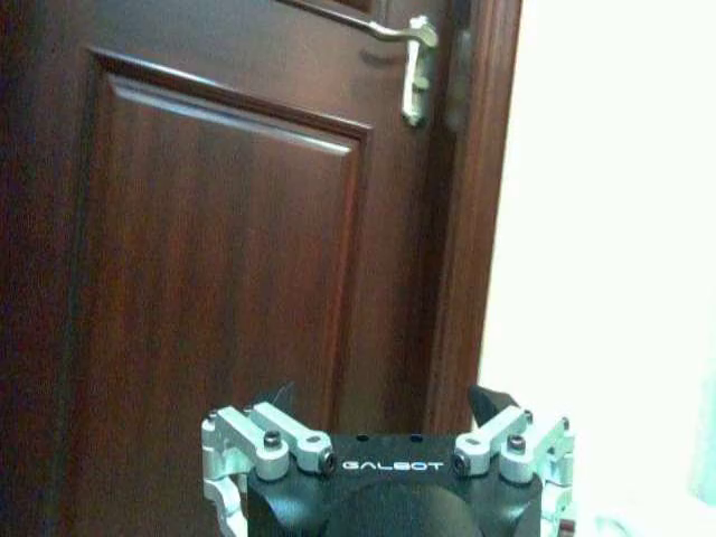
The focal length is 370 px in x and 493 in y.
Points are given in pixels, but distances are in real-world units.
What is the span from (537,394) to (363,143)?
1.460 feet

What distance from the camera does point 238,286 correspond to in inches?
23.59

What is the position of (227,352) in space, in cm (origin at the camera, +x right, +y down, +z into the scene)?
(-22.9, 9.9, 60.1)

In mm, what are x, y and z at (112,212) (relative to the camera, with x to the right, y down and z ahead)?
(-388, -71, 549)

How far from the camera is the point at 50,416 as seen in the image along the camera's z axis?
0.54 m

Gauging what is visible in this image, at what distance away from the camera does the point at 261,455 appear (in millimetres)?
124

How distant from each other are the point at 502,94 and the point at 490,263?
199 mm

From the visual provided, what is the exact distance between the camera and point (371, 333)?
25.78 inches

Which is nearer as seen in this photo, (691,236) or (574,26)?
(574,26)

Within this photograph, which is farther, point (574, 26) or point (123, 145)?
point (574, 26)

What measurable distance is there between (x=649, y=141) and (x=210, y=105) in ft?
2.54

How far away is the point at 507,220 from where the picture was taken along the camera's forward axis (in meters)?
0.60

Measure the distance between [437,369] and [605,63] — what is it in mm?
501

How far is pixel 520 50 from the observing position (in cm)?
59.0

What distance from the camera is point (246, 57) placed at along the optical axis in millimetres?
583

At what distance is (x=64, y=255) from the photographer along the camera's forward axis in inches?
21.03

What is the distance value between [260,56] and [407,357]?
0.46m

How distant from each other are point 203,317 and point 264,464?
0.52m

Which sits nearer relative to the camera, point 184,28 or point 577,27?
point 184,28

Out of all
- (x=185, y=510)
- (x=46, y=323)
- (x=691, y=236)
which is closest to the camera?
(x=46, y=323)

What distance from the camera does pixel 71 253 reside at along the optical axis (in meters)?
0.54

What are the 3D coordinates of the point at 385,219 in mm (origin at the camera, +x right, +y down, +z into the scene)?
(37, -73, 650)

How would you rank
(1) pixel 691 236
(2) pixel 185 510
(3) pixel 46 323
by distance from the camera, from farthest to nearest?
(1) pixel 691 236
(2) pixel 185 510
(3) pixel 46 323
